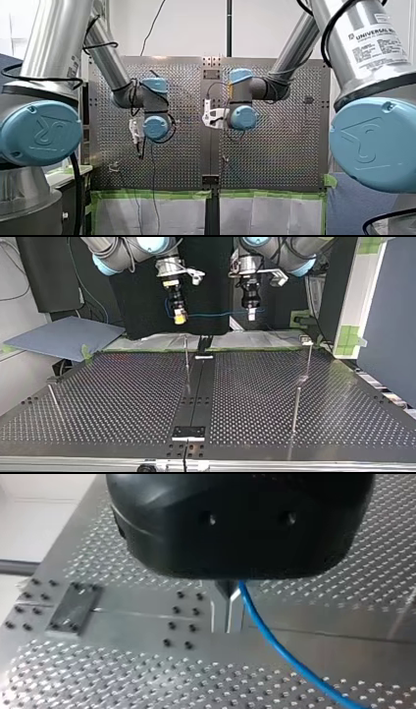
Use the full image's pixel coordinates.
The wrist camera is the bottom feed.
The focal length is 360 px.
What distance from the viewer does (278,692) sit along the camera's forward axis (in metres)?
0.438

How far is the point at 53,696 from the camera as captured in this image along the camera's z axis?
44.8 centimetres

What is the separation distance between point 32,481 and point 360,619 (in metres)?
1.884

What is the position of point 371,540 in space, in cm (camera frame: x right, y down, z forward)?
(27.3, -8.4, 61.8)

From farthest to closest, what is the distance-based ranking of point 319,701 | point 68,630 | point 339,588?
point 339,588
point 68,630
point 319,701

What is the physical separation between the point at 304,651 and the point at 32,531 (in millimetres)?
1731

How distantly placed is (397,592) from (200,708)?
1.109 feet

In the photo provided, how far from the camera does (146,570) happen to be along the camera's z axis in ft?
1.954

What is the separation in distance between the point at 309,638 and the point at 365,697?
101mm

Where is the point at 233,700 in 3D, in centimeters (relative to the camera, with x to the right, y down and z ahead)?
(3.1, 13.2, 43.4)

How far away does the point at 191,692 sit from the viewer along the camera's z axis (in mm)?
443

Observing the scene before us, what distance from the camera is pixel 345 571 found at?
572 millimetres

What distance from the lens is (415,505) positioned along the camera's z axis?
0.677 metres

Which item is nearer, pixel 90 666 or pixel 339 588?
pixel 90 666

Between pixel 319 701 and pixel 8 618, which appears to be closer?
pixel 319 701

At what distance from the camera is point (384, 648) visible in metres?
0.474

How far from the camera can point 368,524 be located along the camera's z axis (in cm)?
64.7

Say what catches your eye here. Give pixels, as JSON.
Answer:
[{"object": "cable", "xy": [288, 659]}]
